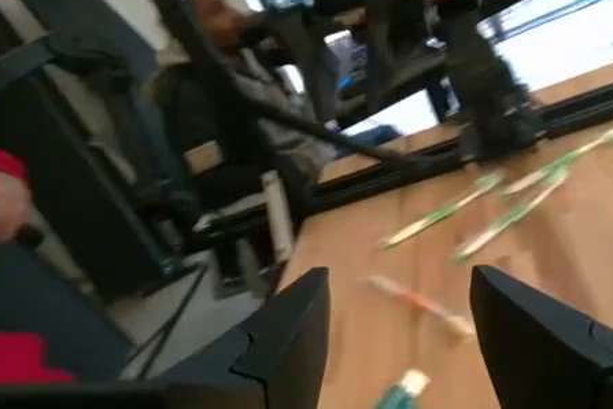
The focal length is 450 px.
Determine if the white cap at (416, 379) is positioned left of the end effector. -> no
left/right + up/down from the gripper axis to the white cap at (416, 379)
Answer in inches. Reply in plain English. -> In gripper coordinates, pointing the fingers straight at the white cap at (416, 379) calls for a shift of 1.5in to the right and 9.7in down.
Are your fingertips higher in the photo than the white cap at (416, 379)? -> Yes.
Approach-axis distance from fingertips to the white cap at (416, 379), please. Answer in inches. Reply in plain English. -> The fingertips would draw level with the white cap at (416, 379) after a forward move of 9.5in.
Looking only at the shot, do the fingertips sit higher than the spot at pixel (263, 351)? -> Yes.
